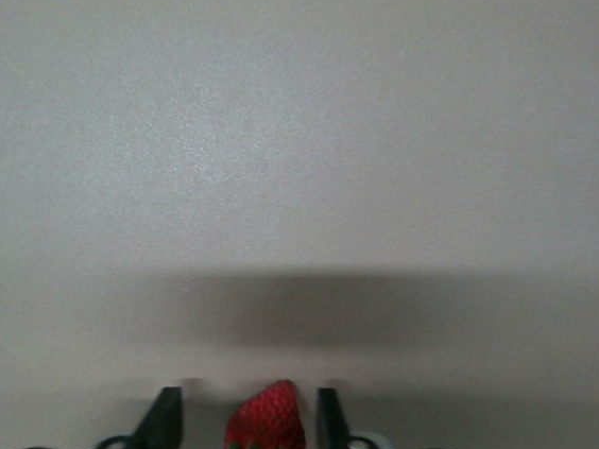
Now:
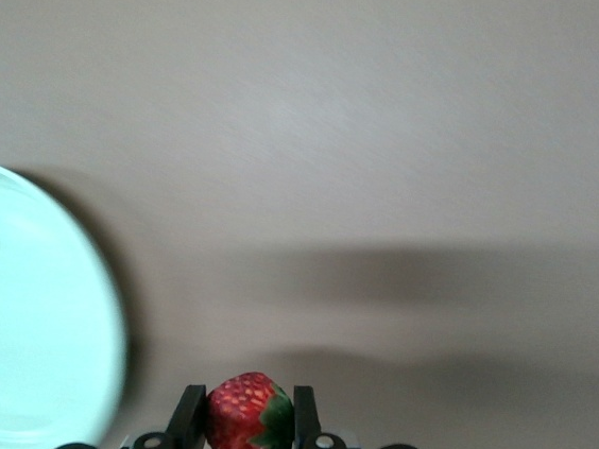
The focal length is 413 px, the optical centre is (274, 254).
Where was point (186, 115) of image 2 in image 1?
out of view
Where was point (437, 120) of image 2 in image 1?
[144, 57]
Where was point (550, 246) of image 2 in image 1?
[278, 215]
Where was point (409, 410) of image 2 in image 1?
[125, 425]
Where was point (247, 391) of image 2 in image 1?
moved
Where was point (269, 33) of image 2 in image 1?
out of view
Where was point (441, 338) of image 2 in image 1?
[159, 330]
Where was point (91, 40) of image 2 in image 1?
out of view
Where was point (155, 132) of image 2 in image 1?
out of view
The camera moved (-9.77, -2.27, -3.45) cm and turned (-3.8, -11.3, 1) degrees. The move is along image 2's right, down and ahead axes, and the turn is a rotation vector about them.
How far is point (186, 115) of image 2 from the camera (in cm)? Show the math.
Match in image 1: out of view, so can't triangulate
Estimated depth ≈ 21.8 cm
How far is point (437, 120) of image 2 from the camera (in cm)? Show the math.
Match in image 1: (144, 57)
Lens distortion: small
Without the rotation = (144, 57) rotated by (3.8, 11.3, -1) degrees = (223, 33)
Disparity in x = 223 − 437 = -214 px
Pixels from centre = 223 − 274 = -51 px
Depth = (focal length × move right − pixels from centre × move ahead) ÷ disparity = (413 × (-9.77) − (-51) × (-3.45)) ÷ (-214) = (-4035.01 − 175.95) ÷ (-214) = -4210.96 ÷ (-214) = 19.7 cm
